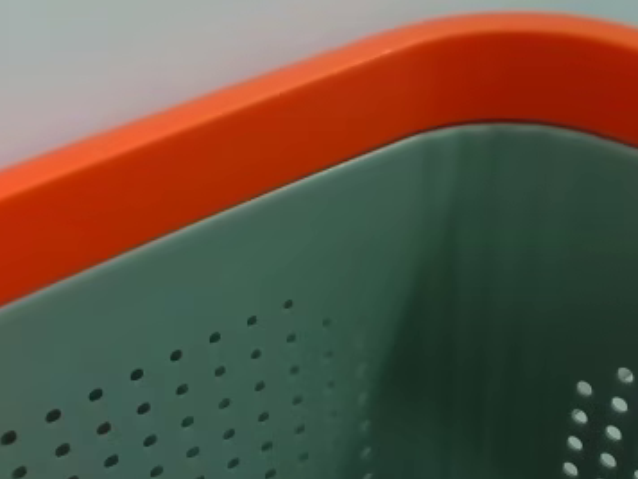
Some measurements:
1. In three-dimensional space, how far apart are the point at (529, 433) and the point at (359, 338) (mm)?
61
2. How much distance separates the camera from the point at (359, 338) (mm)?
274
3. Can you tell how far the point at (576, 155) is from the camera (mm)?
252
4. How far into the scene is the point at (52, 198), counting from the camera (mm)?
203
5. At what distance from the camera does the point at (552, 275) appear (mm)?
270
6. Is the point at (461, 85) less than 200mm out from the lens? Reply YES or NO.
NO.
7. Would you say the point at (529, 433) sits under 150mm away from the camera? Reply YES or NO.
NO.
